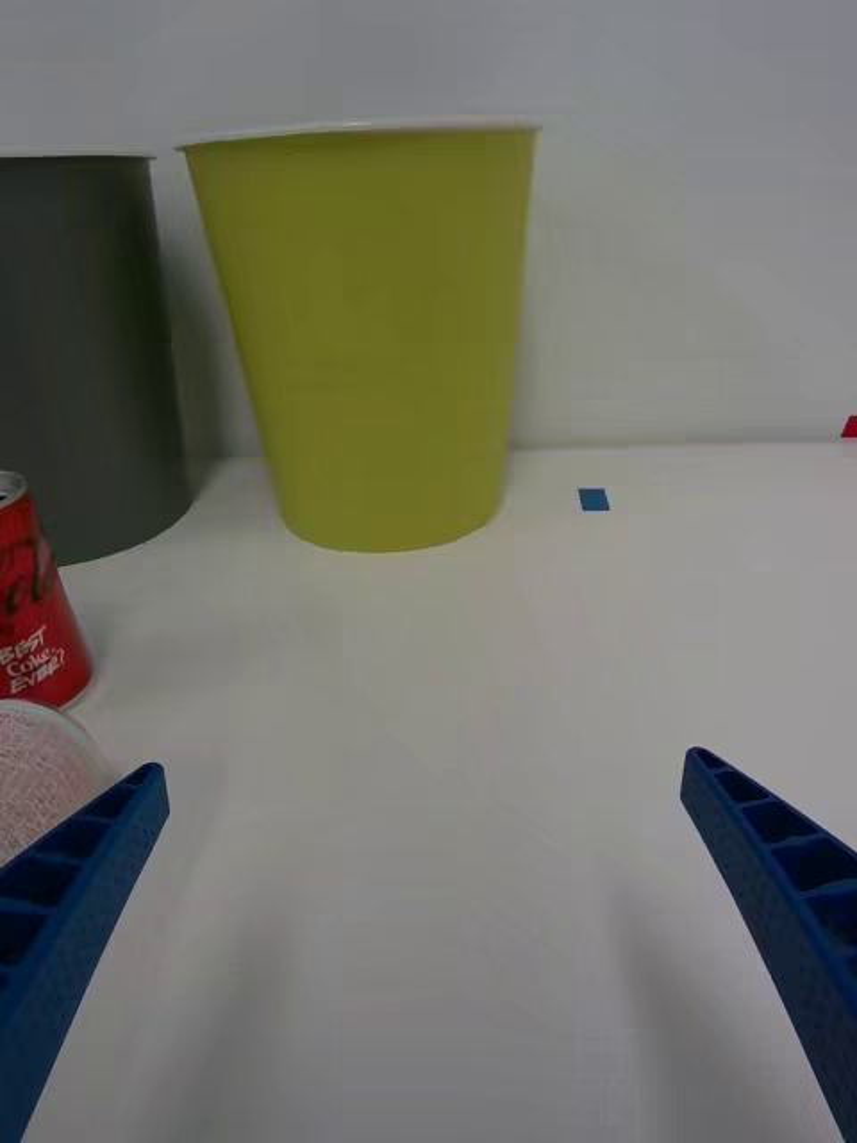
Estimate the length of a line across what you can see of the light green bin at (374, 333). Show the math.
Actual size ≈ 22.8 cm
Opposite edges: (359, 129), (371, 552)
Apparent size = sqrt((371 - 359)^2 + (552 - 129)^2) = 423 px
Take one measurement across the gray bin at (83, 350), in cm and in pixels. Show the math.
Actual size ≈ 22.6 cm
Opposite edges: (55, 157), (104, 554)
Apparent size = sqrt((104 - 55)^2 + (554 - 157)^2) = 400 px
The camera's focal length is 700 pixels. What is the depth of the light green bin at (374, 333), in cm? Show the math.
Depth = focal length * actual size / apparent size = 700 * 22.8 / 423 = 37.7 cm
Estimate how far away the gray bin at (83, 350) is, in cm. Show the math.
Depth = focal length * actual size / apparent size = 700 * 22.6 / 400 = 39.6 cm
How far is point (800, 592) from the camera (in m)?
0.382
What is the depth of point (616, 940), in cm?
21.7
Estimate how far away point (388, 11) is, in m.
0.437
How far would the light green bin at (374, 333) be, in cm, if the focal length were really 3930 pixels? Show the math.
Depth = focal length * actual size / apparent size = 3930 * 22.8 / 423 = 211.8 cm
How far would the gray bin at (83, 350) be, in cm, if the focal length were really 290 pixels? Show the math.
Depth = focal length * actual size / apparent size = 290 * 22.6 / 400 = 16.4 cm
